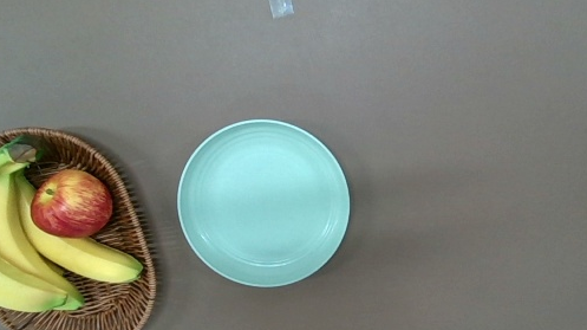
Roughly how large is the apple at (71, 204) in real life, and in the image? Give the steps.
Actual size: about 7.7 cm
Opposite edges: (38, 188), (107, 222)
Size in pixels = sqrt((107 - 38)^2 + (222 - 188)^2) = 77 px
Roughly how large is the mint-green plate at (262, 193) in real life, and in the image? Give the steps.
Actual size: about 19.7 cm
Opposite edges: (203, 142), (324, 264)
Size in pixels = sqrt((324 - 203)^2 + (264 - 142)^2) = 172 px
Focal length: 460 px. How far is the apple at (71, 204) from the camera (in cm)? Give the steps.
Depth = focal length * actual size / size in pixels = 460 * 7.7 / 77 = 46.0 cm
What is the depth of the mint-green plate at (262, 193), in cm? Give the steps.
Depth = focal length * actual size / size in pixels = 460 * 19.7 / 172 = 52.7 cm
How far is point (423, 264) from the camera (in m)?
0.567
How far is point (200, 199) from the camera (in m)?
0.536
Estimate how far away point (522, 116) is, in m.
0.531
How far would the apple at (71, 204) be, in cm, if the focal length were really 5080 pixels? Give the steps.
Depth = focal length * actual size / size in pixels = 5080 * 7.7 / 77 = 508.0 cm
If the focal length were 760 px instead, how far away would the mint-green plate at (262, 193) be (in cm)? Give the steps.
Depth = focal length * actual size / size in pixels = 760 * 19.7 / 172 = 87.0 cm
